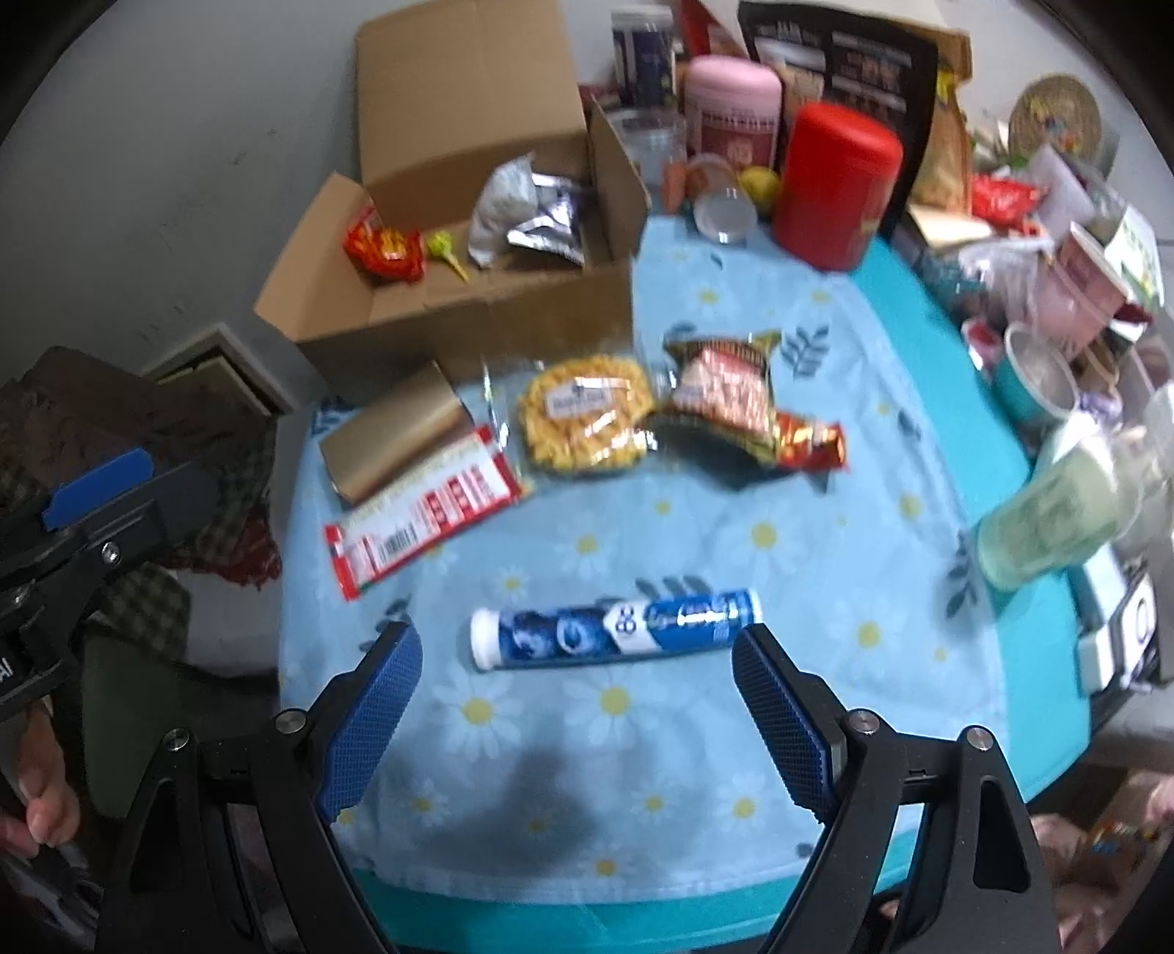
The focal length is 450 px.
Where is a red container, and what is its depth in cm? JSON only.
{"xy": [841, 166], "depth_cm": 23.8}
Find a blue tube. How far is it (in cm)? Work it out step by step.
Pixel: (682, 624)
Opposite edges: (614, 603), (618, 660)
Apparent size = sqrt((618 - 614)**2 + (660 - 603)**2) = 57 px
Actual size ~ 2.8 cm
Depth = focal length * actual size / apparent size = 450 * 2.8 / 57 = 22.1 cm
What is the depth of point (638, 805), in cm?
19.3
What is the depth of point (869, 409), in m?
0.27
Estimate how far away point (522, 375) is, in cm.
29.8
